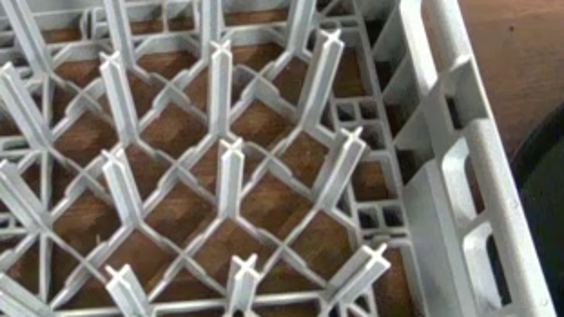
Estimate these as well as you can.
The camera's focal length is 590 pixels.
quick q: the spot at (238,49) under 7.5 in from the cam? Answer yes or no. no
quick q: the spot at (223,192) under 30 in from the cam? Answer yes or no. yes
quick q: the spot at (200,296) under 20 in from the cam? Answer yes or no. yes
